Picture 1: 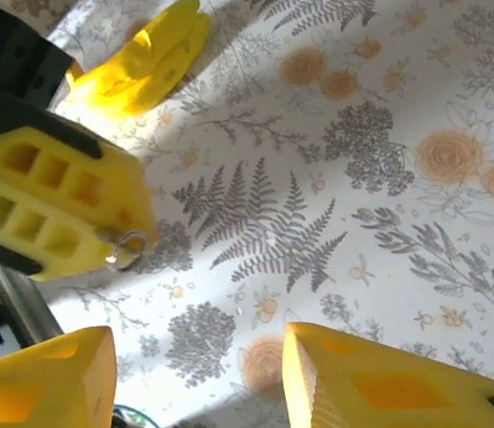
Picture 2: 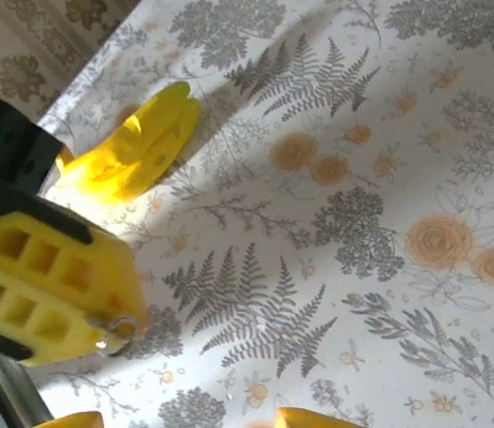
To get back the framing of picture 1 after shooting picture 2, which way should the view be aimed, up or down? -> Down.
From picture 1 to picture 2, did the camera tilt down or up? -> Up.
